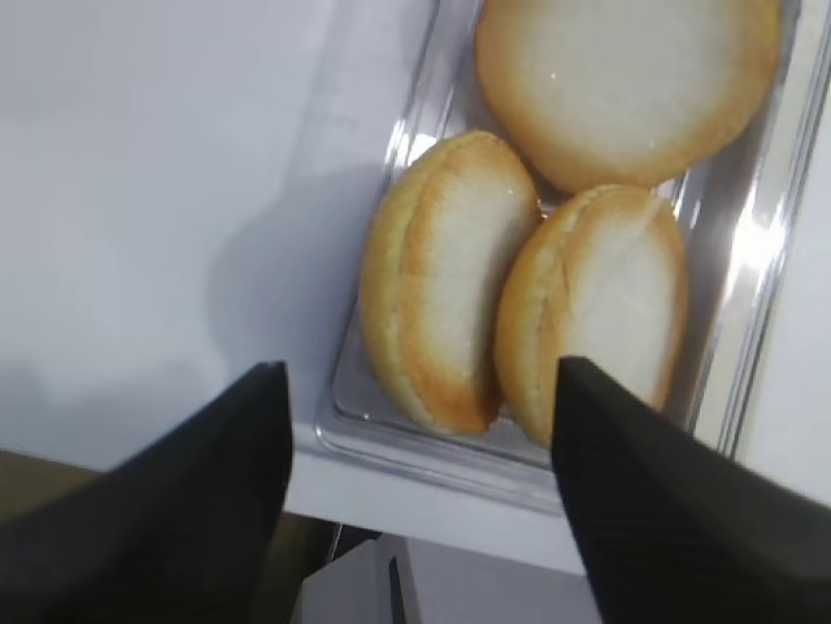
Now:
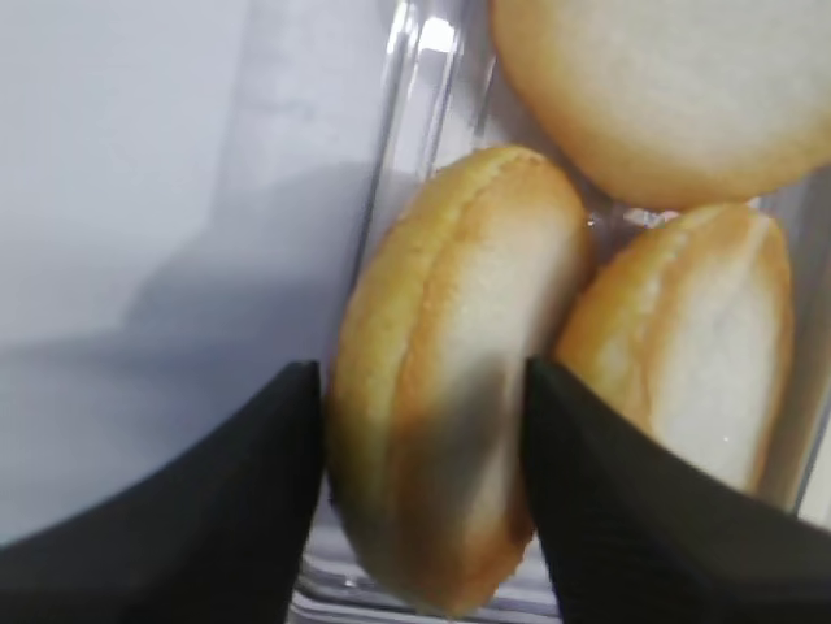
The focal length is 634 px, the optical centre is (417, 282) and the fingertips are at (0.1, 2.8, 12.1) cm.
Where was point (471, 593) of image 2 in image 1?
[462, 420]
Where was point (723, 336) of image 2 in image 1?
[625, 268]
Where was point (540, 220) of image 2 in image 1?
[502, 180]
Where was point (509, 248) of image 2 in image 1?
[480, 189]
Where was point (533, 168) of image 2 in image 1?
[496, 146]
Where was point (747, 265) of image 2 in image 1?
[644, 226]
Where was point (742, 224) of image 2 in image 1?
[640, 198]
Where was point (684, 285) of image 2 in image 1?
[596, 224]
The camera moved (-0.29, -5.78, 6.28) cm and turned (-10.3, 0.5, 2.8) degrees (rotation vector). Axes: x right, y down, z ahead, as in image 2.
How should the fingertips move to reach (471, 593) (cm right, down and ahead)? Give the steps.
Same point in image 1: (462, 420)
Lens distortion: small
Corrected for the turn = (462, 420) rotated by (10.3, -0.5, -2.8) degrees = (459, 302)
Shift in y = 302 - 593 = -291 px
Pixels from centre = 302 - 282 = 20 px
Depth = (focal length * move down - pixels from centre * move ahead) / shift = (634 * (-5.78) - 20 * 6.28) / (-291) = (-3664.52 - 125.6) / (-291) = -3790.12 / (-291) = 13.0 cm
Right of the camera = (x - centre x) * depth / focal length = (471 - 417) * 13.0 / 634 = 1.1 cm
Down from the camera = (y - centre y) * depth / focal length = (593 - 282) * 13.0 / 634 = 6.4 cm
Offset = (right, down, depth) - fingertips = (1.1, 6.4, 13.0) - (0.1, 2.8, 12.1) = (1.0, 3.6, 0.9) cm
Would the fingertips close on that exact spot? no
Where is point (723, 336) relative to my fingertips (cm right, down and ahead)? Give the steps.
Same point in image 1: (625, 268)
Lens distortion: small
Corrected for the turn = (625, 268) rotated by (10.3, -0.5, -2.8) degrees = (620, 142)
Shift in y = 142 - 336 = -194 px
Pixels from centre = 142 - 282 = -140 px
Depth = (focal length * move down - pixels from centre * move ahead) / shift = (634 * (-5.78) - (-140) * 6.28) / (-194) = (-3664.52 - (-879.2)) / (-194) = -2785.32 / (-194) = 14.4 cm
Right of the camera = (x - centre x) * depth / focal length = (723 - 417) * 14.4 / 634 = 7.0 cm
Down from the camera = (y - centre y) * depth / focal length = (336 - 282) * 14.4 / 634 = 1.2 cm
Offset = (right, down, depth) - fingertips = (7.0, 1.2, 14.4) - (0.1, 2.8, 12.1) = (6.9, -1.6, 2.3) cm
Would the fingertips close on that exact spot? no
